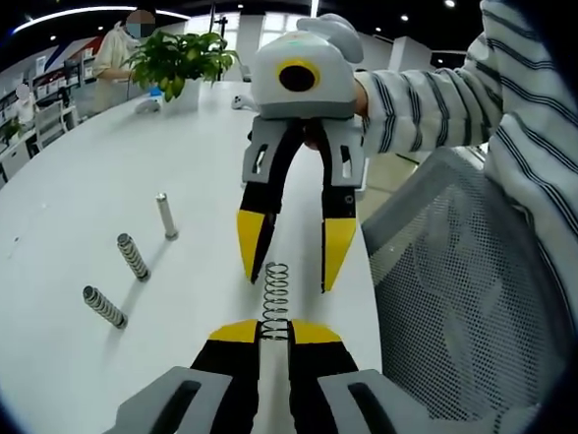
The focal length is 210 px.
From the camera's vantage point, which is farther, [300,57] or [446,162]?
[446,162]

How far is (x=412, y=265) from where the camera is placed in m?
0.220

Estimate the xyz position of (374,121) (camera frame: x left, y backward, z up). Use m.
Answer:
(-0.095, -0.199, 0.106)

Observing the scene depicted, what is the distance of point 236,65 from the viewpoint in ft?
11.601

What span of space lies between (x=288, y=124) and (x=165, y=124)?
0.550 m

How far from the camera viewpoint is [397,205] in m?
0.253

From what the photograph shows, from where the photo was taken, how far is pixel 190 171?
1.057 feet

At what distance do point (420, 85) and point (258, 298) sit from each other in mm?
308

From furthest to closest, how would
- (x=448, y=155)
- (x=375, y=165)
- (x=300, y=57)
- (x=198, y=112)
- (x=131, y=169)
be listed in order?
(x=375, y=165) → (x=198, y=112) → (x=131, y=169) → (x=448, y=155) → (x=300, y=57)

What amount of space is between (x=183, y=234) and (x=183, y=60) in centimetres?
59.5

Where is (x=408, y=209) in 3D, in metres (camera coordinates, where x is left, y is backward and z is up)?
(-0.158, -0.242, 0.012)

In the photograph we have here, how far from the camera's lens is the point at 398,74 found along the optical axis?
18.6 centimetres

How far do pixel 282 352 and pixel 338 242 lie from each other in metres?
0.104

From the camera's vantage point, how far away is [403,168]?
277.9 centimetres

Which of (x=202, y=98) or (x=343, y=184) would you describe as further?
(x=202, y=98)

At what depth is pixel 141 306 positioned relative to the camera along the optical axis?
14.4 centimetres

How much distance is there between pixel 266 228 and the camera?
0.145 m
